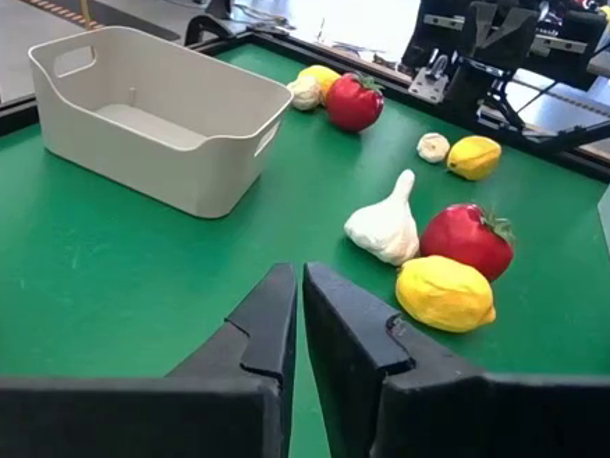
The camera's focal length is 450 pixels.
[INFO] straight-line distance the grey-white bin near (160,116) to the garlic bulb near (380,226): 257 millimetres
[INFO] the lemon near (442,291) vs the garlic bulb near (380,226) nearer: the lemon
[INFO] true width of the lemon near (442,291): 48 millimetres
[INFO] the lemon near (442,291) longest visible dimension: 70 millimetres
[INFO] the grey-white bin near (160,116) distance to camera: 476 millimetres
